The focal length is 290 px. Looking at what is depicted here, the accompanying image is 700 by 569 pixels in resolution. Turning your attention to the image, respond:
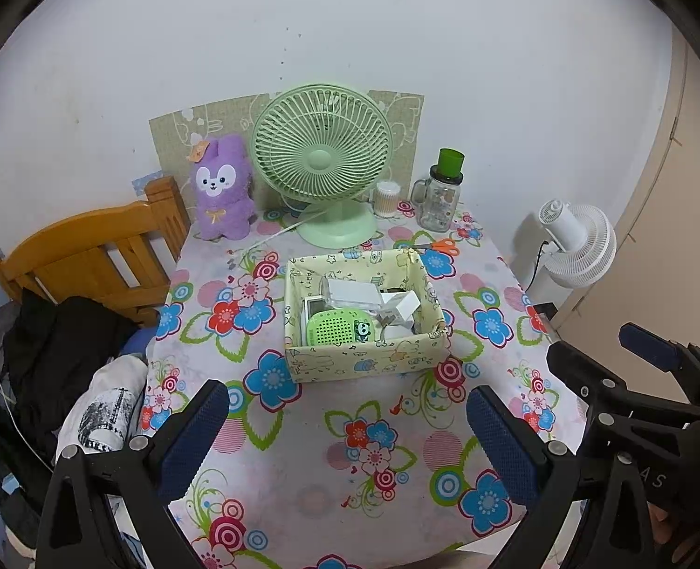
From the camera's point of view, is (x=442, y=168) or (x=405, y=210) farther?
(x=405, y=210)

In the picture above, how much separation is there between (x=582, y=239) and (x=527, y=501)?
88.9cm

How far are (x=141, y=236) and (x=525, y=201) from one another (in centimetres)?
111.7

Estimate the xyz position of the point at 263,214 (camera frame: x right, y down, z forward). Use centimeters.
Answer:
(-20.6, -16.8, 64.7)

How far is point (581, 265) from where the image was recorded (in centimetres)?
62.5

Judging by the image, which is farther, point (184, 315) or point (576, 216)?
point (576, 216)

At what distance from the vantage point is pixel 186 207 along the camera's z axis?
60.1cm

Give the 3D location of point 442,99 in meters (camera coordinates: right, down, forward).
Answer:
(0.209, -0.419, 0.522)

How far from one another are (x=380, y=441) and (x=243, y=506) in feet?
0.65

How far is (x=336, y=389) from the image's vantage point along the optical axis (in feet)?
1.22

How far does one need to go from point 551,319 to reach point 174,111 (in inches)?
71.66

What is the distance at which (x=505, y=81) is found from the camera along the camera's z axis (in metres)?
0.48

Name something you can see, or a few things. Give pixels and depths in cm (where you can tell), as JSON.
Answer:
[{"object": "green desk fan", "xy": [322, 157], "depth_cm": 38.1}, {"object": "white adapter", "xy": [401, 306], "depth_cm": 37.9}, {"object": "purple plush", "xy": [222, 190], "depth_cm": 50.8}, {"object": "pale yellow patterned box", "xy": [367, 365], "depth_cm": 34.5}, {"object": "green-lidded glass mug", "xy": [441, 195]}, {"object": "swab jar", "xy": [386, 198], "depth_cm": 61.1}]

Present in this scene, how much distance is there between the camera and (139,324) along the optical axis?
0.79m

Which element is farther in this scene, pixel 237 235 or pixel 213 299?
pixel 237 235

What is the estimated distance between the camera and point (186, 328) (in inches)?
16.77

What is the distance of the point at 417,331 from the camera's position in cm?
41.4

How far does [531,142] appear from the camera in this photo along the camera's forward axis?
614 millimetres
